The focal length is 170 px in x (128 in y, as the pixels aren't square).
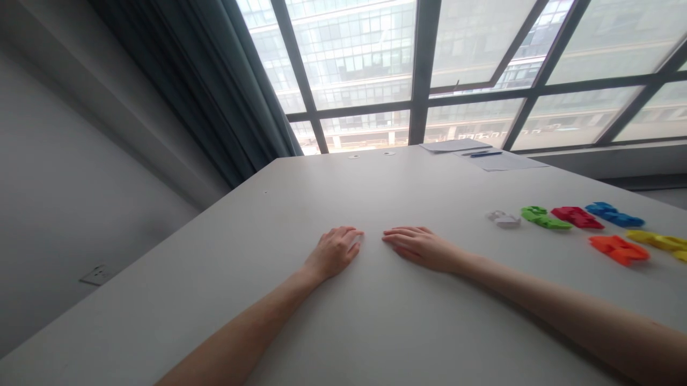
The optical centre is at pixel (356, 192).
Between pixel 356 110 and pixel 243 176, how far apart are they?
111.3cm

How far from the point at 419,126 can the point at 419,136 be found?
9.7 cm

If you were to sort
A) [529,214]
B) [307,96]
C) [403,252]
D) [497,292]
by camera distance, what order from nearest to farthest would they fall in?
[497,292] → [403,252] → [529,214] → [307,96]

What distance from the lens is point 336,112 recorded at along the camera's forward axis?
1.24m

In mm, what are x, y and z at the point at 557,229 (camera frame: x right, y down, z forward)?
(410, 99, 342)

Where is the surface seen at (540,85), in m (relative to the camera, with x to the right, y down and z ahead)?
(1.228, -0.954, 1.122)

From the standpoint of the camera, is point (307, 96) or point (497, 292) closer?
point (497, 292)

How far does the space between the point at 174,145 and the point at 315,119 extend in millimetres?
905

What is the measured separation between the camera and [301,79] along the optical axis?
1094 mm

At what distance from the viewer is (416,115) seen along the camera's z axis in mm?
1242

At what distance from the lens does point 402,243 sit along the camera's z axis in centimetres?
32.1

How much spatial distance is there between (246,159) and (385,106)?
1.17 meters

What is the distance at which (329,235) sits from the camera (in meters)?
0.35

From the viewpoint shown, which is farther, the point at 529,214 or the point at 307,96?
the point at 307,96

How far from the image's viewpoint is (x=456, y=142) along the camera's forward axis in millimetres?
929

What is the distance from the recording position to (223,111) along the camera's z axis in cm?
106.3

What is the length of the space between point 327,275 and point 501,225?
392 mm

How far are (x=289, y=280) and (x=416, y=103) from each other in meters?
1.47

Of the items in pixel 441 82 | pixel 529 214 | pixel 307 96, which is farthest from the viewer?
pixel 441 82

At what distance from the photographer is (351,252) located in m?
0.33

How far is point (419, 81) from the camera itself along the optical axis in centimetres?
111.1

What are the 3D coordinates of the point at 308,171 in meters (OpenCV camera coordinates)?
(-0.298, -0.173, 1.029)
